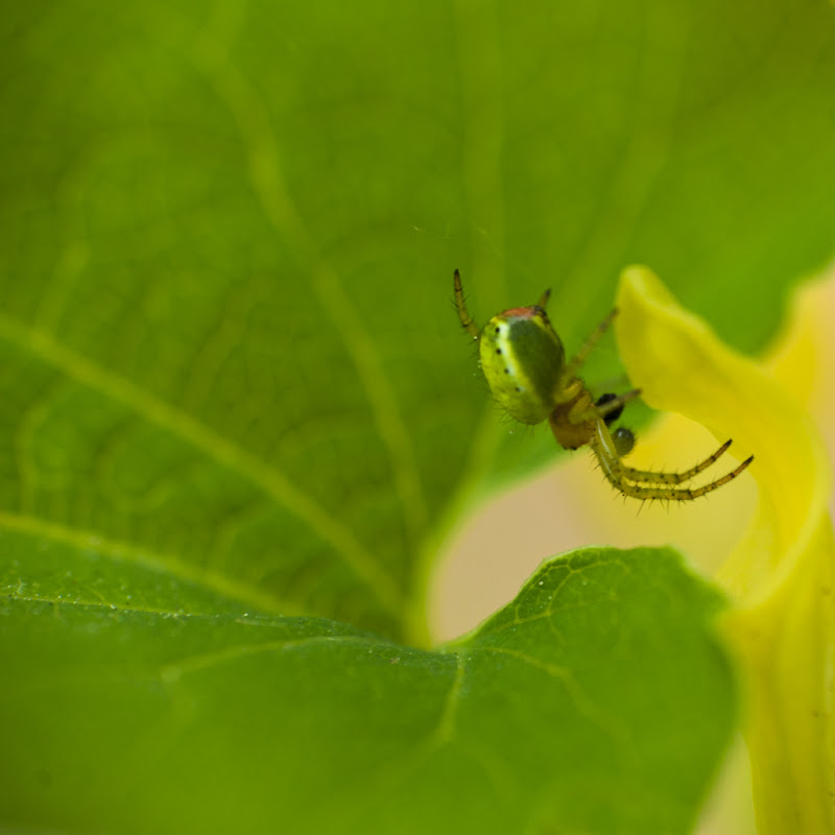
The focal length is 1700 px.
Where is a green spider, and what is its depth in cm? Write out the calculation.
Pixel: (568, 397)
Opposite edges: (453, 282), (689, 499)
Apparent span = √((689 - 453)² + (499 - 282)²) = 321 px
Physical span ≈ 1.1 cm
Distance from the camera = focal length · physical span / apparent span = 1700 · 1.1 / 321 = 5.8 cm
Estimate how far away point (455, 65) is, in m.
0.062
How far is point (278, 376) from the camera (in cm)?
6.2
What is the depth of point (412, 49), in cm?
6.1
